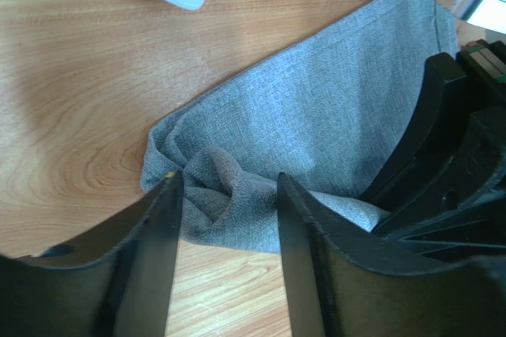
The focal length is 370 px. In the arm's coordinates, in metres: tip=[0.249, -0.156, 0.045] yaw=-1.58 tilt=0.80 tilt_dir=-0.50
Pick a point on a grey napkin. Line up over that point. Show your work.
Grey napkin: pixel (306, 117)
Spot straight below the gripper: (219, 176)
Error right in the image ≈ 0.065 m
Error up in the image ≈ 0.019 m
Image right, in the arm's axes = (cos(yaw), sin(yaw)) = (cos(-1.58), sin(-1.58)) = (-0.009, -1.000)
Image up, in the arm's axes = (-sin(yaw), cos(yaw)) = (1.000, -0.009)
Move = error right · image right + error up · image up = 0.065 · (-0.009, -1.000) + 0.019 · (1.000, -0.009) = (0.018, -0.065) m
Target = tip + move = (0.249, -0.156) + (0.018, -0.065) = (0.267, -0.221) m
Length of the move = √(0.018² + (-0.065)²) = 0.067 m
Lined up already (within 0.02 m)? 0.067 ≥ 0.02, so no
